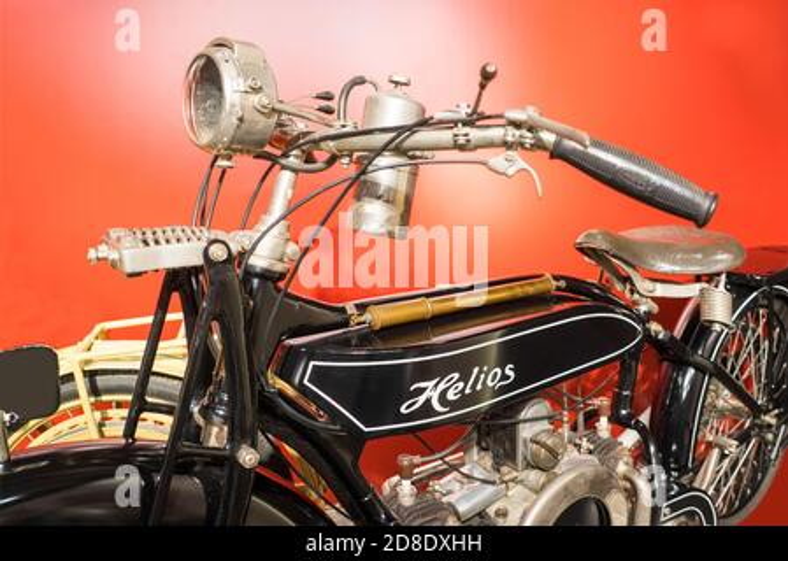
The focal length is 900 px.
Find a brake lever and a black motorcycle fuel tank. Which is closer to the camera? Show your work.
Brake lever: at (546, 125), depth ≈ 98.4 cm
Black motorcycle fuel tank: at (453, 363), depth ≈ 115.3 cm
Compare the depths: 98.4 < 115.3
Closer to the camera: brake lever
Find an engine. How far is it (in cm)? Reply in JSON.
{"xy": [523, 475], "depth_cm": 131.4}
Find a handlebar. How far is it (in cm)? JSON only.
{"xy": [558, 148], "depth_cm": 101.6}
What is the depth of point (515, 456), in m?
1.31
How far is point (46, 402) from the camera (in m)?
1.01
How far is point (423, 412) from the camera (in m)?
1.14
